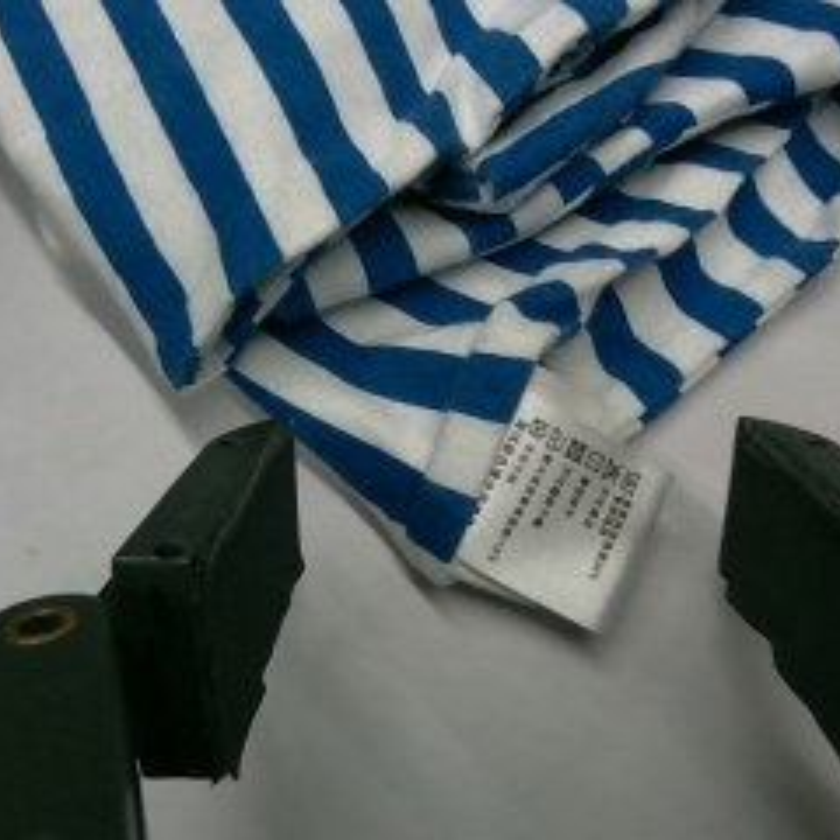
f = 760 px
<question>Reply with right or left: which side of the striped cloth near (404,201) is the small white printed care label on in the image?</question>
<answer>Right.</answer>
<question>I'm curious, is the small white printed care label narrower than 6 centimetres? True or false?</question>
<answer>True.</answer>
